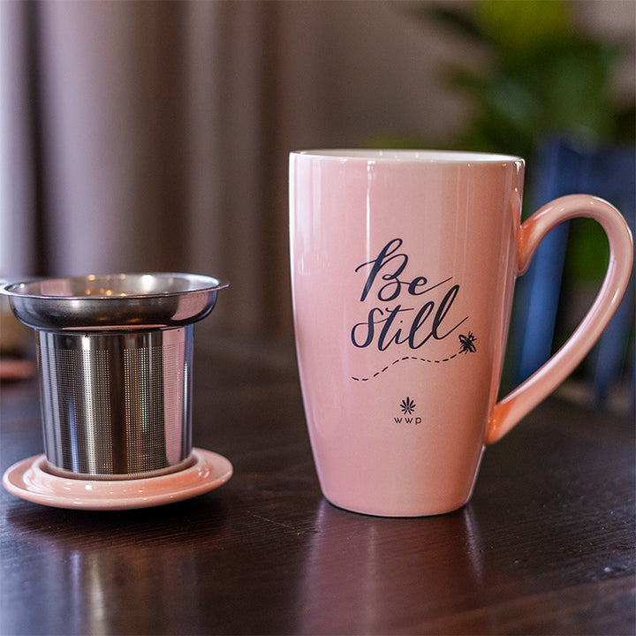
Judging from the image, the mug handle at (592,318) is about 3.9 in long.
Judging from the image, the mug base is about 1.9 in long.
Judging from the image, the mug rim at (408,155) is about 3.6 in long.
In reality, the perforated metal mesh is 2.1 in wide.
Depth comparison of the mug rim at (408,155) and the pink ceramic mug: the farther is the mug rim.
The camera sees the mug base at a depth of 19.7 in.
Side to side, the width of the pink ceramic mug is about 5.2 in.
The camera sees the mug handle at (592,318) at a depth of 20.0 in.
